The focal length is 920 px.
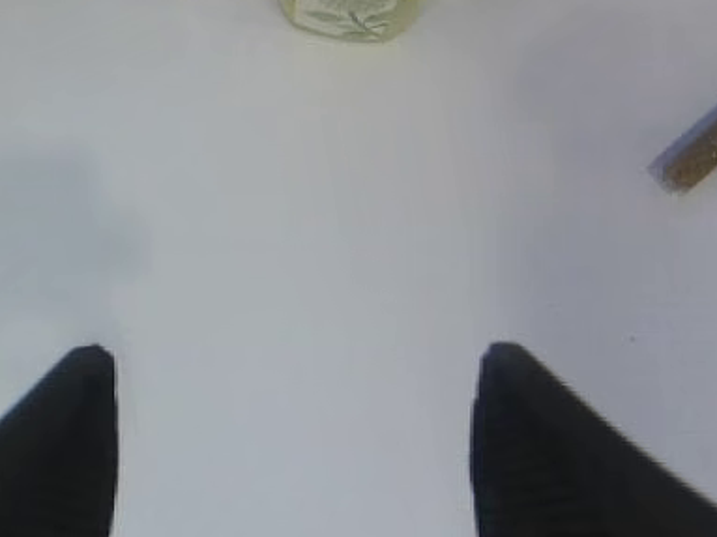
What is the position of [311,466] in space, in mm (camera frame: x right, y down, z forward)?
(-18, 76, 365)

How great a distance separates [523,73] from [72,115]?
0.623 ft

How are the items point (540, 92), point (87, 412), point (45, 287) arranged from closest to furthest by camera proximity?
point (87, 412) → point (45, 287) → point (540, 92)

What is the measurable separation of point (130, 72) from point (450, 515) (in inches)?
8.55

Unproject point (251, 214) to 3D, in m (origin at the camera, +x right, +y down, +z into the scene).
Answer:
(-0.043, -0.022, 0.371)

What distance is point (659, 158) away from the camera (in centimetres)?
39.3

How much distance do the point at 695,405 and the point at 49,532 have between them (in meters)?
0.34

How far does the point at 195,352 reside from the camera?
14.33 inches

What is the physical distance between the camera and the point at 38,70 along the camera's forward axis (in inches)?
14.45

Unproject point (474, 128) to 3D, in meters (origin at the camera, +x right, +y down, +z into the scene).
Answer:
(0.048, -0.059, 0.386)

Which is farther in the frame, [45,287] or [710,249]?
[710,249]

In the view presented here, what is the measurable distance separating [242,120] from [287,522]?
15.9 centimetres

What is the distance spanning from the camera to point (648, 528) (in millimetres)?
82

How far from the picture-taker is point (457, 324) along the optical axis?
1.236 ft

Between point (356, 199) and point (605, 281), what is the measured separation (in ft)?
0.34

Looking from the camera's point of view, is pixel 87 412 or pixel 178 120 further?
pixel 178 120

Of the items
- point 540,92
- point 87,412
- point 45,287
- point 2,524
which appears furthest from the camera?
point 540,92

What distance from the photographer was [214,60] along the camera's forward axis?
37.6 cm

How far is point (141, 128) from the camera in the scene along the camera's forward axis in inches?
14.55

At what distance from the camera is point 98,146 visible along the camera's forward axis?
36.7 cm

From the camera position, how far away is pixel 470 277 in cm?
37.9

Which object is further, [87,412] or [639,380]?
[639,380]

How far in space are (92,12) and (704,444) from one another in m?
0.30
